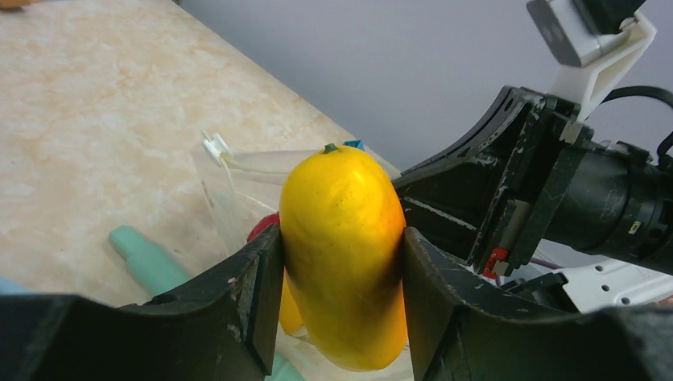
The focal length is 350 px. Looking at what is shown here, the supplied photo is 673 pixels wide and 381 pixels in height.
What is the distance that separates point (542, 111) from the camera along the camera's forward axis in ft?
0.543

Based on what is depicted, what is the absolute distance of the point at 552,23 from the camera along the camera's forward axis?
16.6 cm

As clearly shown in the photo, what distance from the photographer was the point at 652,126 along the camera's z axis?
48.1 centimetres

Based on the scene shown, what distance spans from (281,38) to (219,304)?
25.97 inches

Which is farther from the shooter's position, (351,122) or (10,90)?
(351,122)

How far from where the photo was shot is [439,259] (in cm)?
10.3

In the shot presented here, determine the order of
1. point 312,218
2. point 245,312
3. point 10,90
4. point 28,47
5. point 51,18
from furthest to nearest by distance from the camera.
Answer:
point 51,18 > point 28,47 > point 10,90 > point 312,218 > point 245,312

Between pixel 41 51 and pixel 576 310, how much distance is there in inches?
26.68

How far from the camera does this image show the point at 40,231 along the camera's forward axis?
1.018ft

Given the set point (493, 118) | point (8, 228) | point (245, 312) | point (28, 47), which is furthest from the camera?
point (28, 47)

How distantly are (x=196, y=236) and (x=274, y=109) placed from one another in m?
0.277

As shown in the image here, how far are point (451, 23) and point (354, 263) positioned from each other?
51.3cm

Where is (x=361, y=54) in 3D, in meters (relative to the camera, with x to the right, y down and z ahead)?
(0.044, -0.236, 0.602)

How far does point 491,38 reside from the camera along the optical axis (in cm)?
50.9

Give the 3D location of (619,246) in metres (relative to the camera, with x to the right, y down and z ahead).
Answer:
(0.148, 0.030, 0.178)

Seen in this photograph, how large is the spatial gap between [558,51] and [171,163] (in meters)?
0.399

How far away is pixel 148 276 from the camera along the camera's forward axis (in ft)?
1.010

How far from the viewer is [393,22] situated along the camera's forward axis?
1.819 feet

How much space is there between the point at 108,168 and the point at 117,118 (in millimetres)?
82

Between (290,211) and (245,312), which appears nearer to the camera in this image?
(245,312)

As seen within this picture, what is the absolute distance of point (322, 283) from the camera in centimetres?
12.8

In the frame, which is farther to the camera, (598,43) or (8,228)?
(8,228)

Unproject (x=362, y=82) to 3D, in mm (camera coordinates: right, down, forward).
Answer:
(47, -195, 628)
